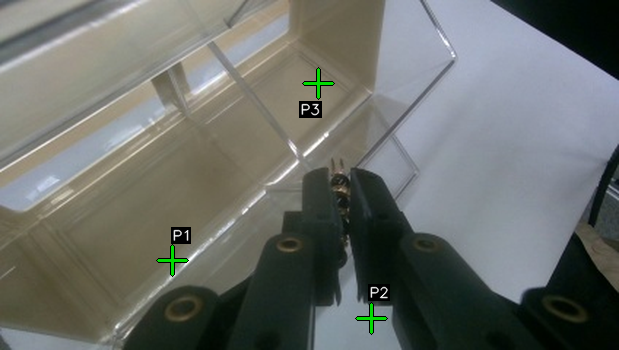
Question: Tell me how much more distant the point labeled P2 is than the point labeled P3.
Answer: around 5.1 cm

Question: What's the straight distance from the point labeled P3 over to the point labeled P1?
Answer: around 17.9 cm

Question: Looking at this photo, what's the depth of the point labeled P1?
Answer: around 20.8 cm

